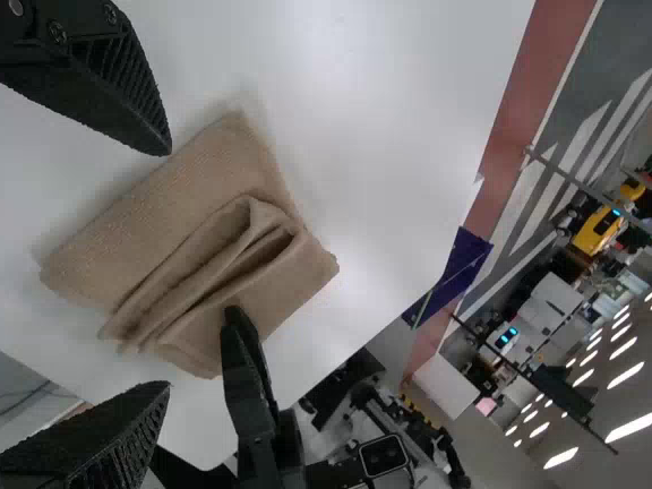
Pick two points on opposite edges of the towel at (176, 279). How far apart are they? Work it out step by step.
Actual size ≈ 18.8 cm
Edge pixels: (105, 337), (286, 191)
Size in pixels = sqrt((286 - 105)^2 + (337 - 191)^2) = 233 px
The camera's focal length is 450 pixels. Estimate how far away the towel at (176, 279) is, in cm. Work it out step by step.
Depth = focal length * actual size / size in pixels = 450 * 18.8 / 233 = 36.3 cm
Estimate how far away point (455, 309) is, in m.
5.824
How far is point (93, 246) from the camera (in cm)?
29.8
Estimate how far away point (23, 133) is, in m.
0.227
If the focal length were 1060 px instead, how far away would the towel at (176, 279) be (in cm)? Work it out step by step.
Depth = focal length * actual size / size in pixels = 1060 * 18.8 / 233 = 85.5 cm
